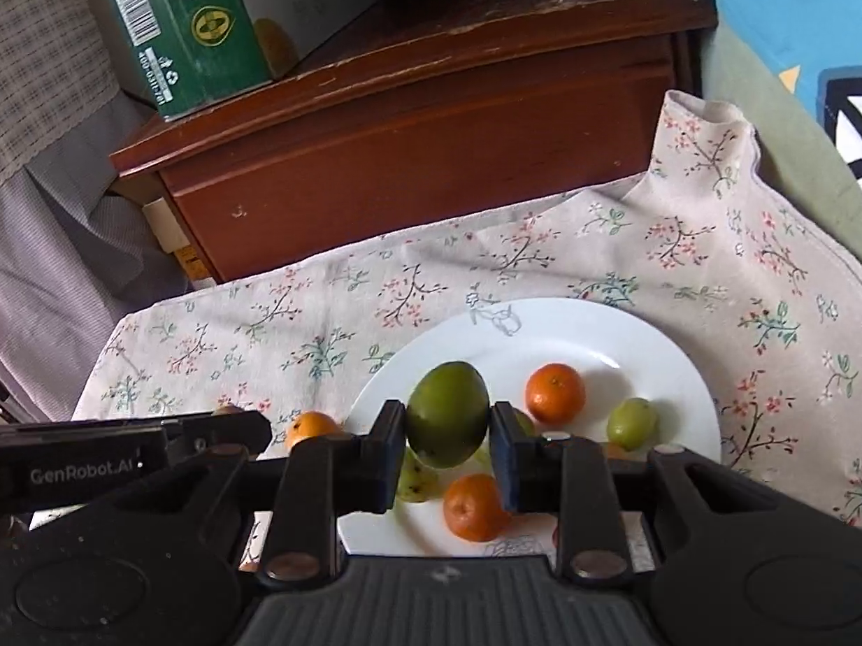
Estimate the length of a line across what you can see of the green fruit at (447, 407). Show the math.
Physical span ~ 2.9 cm
Opposite edges: (447, 363), (447, 468)
Span in pixels = 468 - 363 = 105 px
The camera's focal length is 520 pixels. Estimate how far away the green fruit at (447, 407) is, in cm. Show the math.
Distance = focal length * physical span / span in pixels = 520 * 2.9 / 105 = 14.4 cm
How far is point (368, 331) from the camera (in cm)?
37.0
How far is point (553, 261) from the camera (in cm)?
37.1
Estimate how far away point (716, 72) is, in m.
0.31
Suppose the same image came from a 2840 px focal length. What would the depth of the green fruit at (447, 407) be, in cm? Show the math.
Distance = focal length * physical span / span in pixels = 2840 * 2.9 / 105 = 78.4 cm
